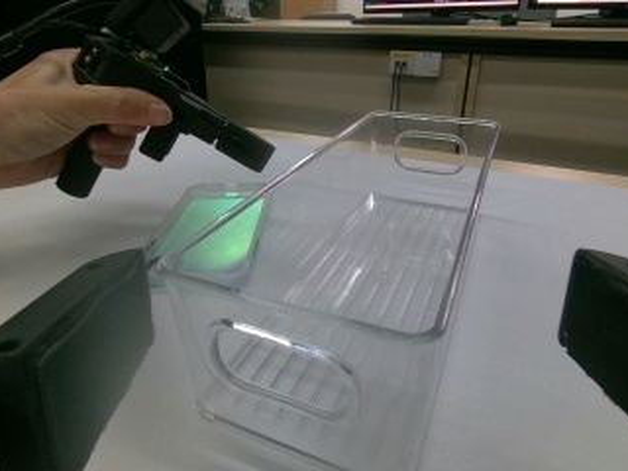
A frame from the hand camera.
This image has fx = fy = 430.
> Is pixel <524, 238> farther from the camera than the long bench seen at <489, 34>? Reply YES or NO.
NO
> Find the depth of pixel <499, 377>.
around 19.7 cm
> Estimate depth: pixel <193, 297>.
around 14.2 cm
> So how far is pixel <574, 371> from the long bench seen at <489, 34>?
around 125.0 cm
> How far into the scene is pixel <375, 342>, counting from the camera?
around 11.9 cm
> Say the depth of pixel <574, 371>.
around 19.8 cm
